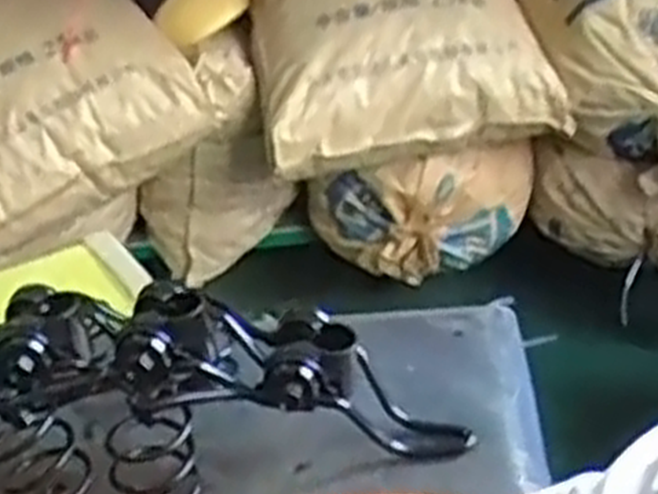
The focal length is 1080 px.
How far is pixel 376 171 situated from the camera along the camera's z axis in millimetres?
1613

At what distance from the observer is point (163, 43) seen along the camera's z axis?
164.6cm

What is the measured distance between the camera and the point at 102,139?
1.57 metres

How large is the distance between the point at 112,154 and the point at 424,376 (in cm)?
104.4

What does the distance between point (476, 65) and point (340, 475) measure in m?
1.07

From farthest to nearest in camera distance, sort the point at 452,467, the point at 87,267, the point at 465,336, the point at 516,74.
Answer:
the point at 516,74 → the point at 87,267 → the point at 465,336 → the point at 452,467

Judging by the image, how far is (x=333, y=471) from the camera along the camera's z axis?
0.56 metres

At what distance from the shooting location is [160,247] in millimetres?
1794

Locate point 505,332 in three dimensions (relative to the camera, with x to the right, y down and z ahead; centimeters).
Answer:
(10.5, 5.1, 64.4)

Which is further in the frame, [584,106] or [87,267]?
[584,106]

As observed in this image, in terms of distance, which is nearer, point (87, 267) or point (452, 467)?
point (452, 467)

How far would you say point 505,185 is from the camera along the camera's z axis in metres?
1.63

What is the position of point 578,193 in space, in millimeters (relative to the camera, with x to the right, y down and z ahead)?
(381, -82, 1640)

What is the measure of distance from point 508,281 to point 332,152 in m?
0.45

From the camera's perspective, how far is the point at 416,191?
161.4 cm

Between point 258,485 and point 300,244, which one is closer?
point 258,485

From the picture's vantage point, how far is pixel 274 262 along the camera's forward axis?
183.7 centimetres

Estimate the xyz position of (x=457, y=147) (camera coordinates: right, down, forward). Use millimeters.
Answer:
(191, -147, 1596)

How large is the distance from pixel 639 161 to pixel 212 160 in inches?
25.47

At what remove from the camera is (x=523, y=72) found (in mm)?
1550

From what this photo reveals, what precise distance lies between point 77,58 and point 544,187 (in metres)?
0.73

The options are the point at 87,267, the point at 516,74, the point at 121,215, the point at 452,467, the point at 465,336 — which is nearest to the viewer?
the point at 452,467

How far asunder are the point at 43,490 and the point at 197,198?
118.8 centimetres
